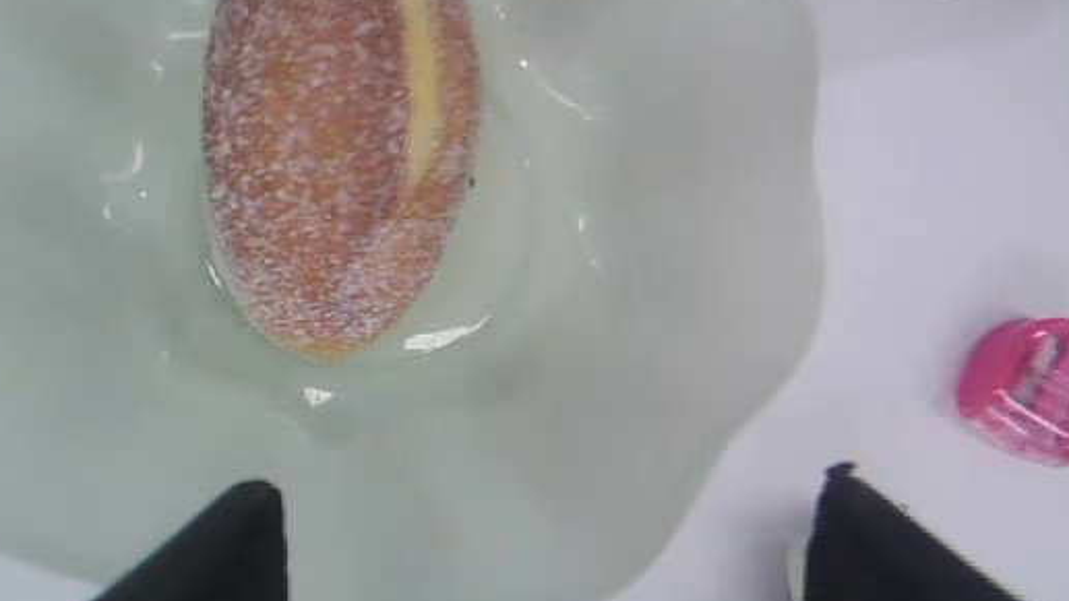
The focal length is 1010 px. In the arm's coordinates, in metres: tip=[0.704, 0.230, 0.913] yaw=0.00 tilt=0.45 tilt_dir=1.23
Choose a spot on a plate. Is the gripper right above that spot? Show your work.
Plate: pixel (499, 463)
Where the gripper would land: (449, 437)
Error right in the picture ≈ 0.013 m
Error up in the picture ≈ -0.007 m
Picture right, in the arm's axes = (cos(yaw), sin(yaw)) = (cos(0.00), sin(0.00)) = (1.000, 0.000)
Picture up, in the arm's axes = (-sin(yaw), cos(yaw)) = (0.000, 1.000)
Move = error right * picture right + error up * picture up = 0.013 * (1.000, 0.000) + (-0.007) * (0.000, 1.000) = (0.013, -0.007) m
Target = tip + move = (0.704, 0.230) + (0.013, -0.007) = (0.717, 0.223) m
Length of the move = sqrt(0.013^2 + (-0.007)^2) = 0.015 m
Lined up (within 0.02 m)? 0.015 < 0.02, so yes
